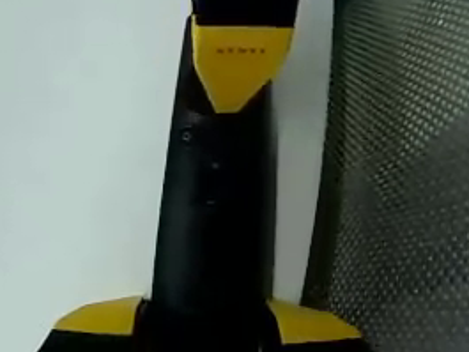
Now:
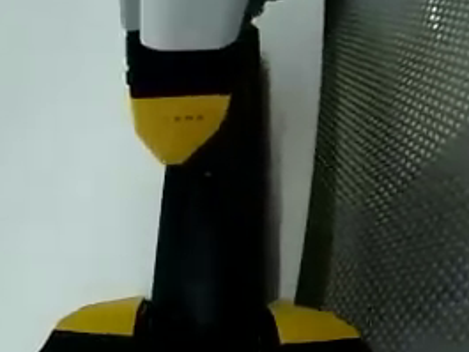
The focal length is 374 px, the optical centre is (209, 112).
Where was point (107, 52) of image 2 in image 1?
[115, 31]
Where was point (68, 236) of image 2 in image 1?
[77, 216]
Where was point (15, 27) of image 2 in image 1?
[21, 6]
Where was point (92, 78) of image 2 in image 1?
[101, 57]
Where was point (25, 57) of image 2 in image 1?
[32, 36]
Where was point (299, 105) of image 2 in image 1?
[308, 86]
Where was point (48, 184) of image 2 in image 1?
[57, 164]
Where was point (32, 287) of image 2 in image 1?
[41, 267]
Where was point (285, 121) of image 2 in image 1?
[294, 102]
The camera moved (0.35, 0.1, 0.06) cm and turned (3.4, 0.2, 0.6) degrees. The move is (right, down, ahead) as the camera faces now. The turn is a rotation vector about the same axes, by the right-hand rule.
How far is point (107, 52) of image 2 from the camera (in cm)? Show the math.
Same point in image 1: (115, 31)
Lens distortion: small
Without the rotation = (115, 31) rotated by (-3.4, -0.2, -0.6) degrees = (114, 55)
Disparity in x = 114 - 107 = 7 px, too small to triangulate
Depth by eye ≈ 18.9 cm
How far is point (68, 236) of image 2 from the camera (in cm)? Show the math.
Same point in image 1: (77, 216)
Lens distortion: too large to triangulate
Depth by eye ≈ 13.7 cm
